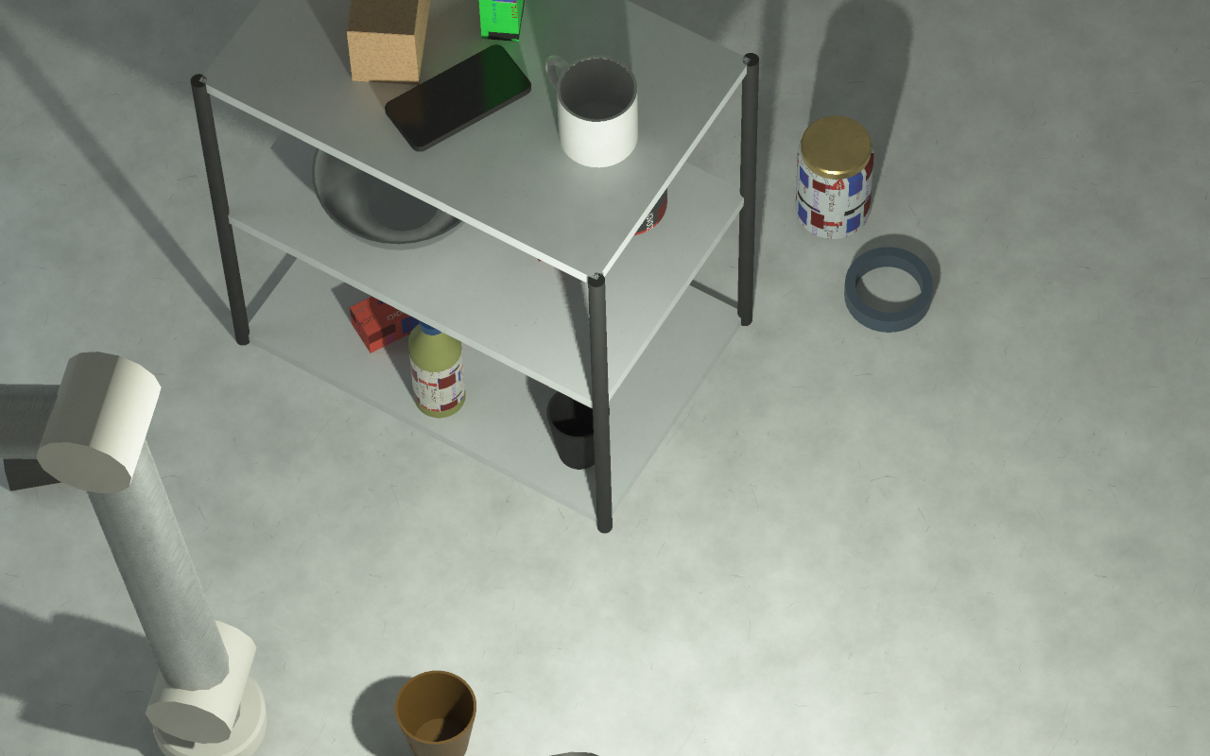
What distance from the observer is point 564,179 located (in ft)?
14.274

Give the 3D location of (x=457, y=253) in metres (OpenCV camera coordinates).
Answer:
(-0.159, -0.133, 4.604)

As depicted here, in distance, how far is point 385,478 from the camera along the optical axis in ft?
15.652

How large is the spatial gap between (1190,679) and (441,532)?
0.833 m

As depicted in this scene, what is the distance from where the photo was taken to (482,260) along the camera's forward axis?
4.599m

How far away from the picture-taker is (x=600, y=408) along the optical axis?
176.93 inches

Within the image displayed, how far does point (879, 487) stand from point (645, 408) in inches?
10.88

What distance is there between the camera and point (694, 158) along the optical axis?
16.338 ft

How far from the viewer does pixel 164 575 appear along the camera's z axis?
4.270m

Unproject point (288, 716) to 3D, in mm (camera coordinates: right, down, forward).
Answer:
(-341, 365, 4624)

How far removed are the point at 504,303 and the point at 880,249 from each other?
1.734ft

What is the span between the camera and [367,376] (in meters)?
4.820

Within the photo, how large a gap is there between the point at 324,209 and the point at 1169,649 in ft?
3.378

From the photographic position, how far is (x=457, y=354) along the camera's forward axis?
15.419ft
